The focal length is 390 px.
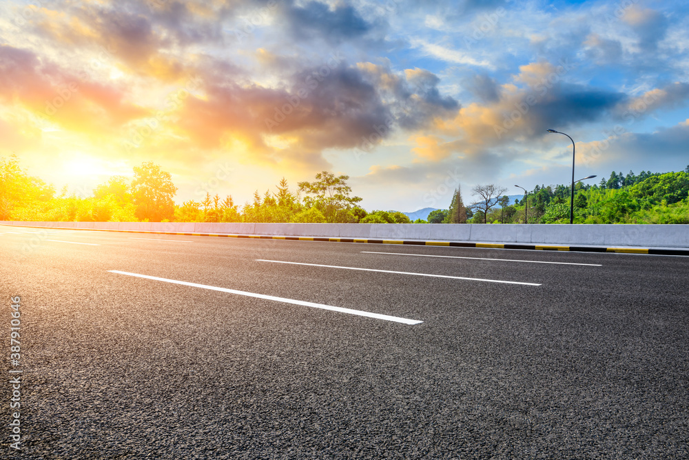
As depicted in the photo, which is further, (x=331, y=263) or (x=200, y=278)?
(x=331, y=263)

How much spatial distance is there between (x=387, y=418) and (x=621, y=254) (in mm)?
12034

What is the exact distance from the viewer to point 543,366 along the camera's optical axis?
2711 millimetres

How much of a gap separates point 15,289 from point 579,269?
9577 mm

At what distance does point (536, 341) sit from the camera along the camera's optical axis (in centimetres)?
325

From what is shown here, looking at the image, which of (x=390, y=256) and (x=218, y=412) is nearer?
(x=218, y=412)

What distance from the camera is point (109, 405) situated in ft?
7.18

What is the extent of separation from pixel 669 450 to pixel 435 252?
9654mm

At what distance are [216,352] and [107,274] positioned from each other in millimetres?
5070

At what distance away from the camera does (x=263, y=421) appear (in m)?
2.00

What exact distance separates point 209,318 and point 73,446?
2.22 m

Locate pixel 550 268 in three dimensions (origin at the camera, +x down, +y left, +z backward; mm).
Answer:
(757, -4047, -7621)

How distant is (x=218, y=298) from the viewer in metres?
4.98

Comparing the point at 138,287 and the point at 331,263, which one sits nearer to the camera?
the point at 138,287

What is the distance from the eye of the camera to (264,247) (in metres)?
13.2

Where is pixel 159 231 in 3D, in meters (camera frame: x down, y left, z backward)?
(0.10, 13.73, -28.84)

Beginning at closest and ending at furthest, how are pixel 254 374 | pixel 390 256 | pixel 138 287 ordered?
pixel 254 374 → pixel 138 287 → pixel 390 256

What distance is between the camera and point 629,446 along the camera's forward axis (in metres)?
1.77

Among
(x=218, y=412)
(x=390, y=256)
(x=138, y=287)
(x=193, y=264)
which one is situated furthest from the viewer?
(x=390, y=256)

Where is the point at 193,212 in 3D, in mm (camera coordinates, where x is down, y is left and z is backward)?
(-3510, 29495, -76125)

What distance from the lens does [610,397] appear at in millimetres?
2248

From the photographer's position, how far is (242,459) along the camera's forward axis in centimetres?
169

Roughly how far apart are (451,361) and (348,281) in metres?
3.40
